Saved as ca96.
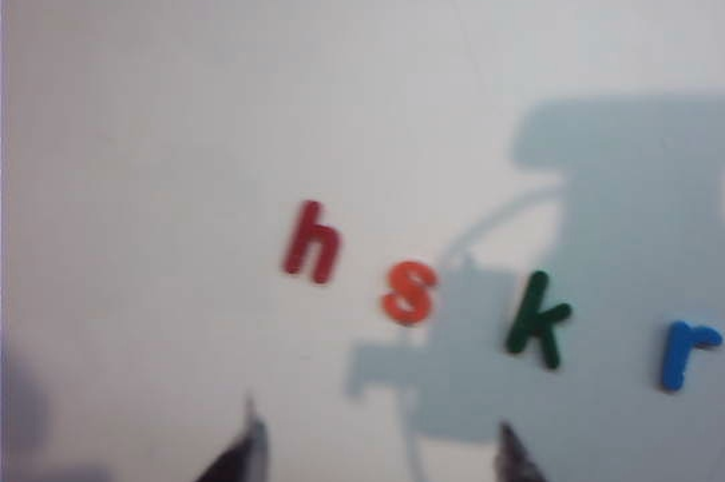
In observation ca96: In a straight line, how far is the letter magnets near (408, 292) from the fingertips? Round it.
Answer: about 15 centimetres
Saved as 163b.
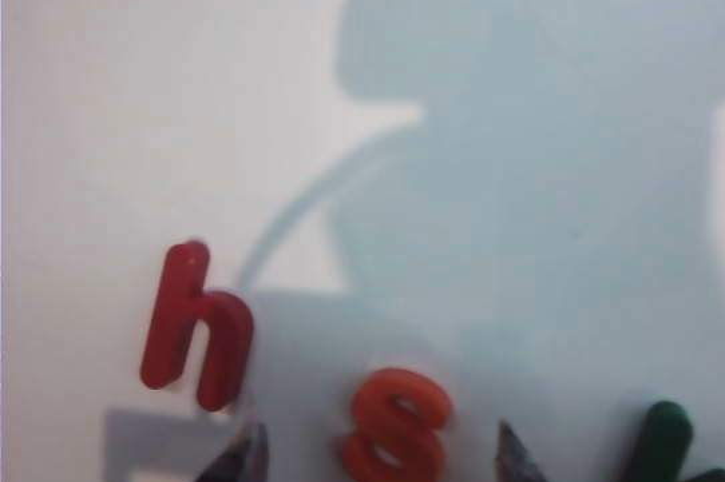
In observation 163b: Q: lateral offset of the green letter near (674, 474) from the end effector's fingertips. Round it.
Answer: right by 5 centimetres
